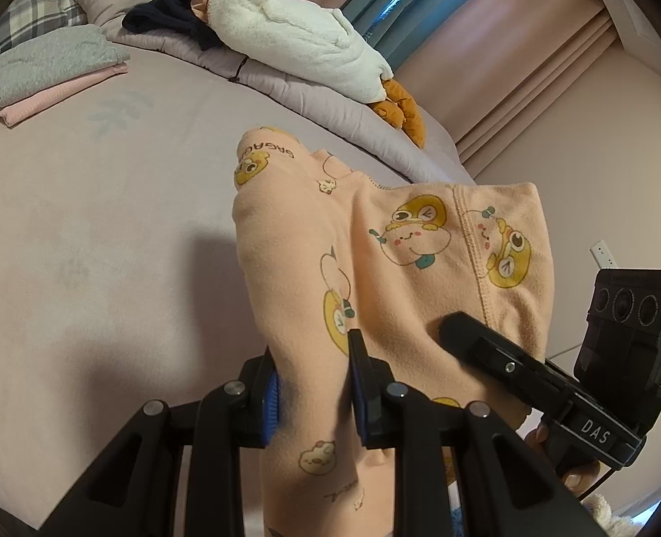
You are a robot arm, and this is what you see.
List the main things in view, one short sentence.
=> There's a bed, a peach printed garment, black grippers, folded clothes, a fluffy white item, curtains and a wall outlet.
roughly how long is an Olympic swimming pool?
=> 50 metres
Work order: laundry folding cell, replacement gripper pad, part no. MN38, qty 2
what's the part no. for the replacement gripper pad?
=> MN38
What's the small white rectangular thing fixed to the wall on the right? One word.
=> Outlet
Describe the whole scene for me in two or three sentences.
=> Black grippers are holding up a peach-coloured fabric item with cartoon prints over a bed with a pale cover. Folded clothes and a fluffy white item lie toward the far side of the bed. Curtains hang behind it, and a hand is partly visible at the lower right.
Please tell me the depth of pixel <190, 424> as seen from the camera.
=> 0.062 m.
Which has more distance from the camera: pixel <247, 491> or pixel <251, 440>?
=> Pixel <247, 491>.
Out of pixel <480, 471> and pixel <487, 159>, which one is the farther away?
=> Pixel <487, 159>.
Does pixel <534, 174> lie farther from the camera than the bed located at <99, 245>? Yes or no?
=> Yes.
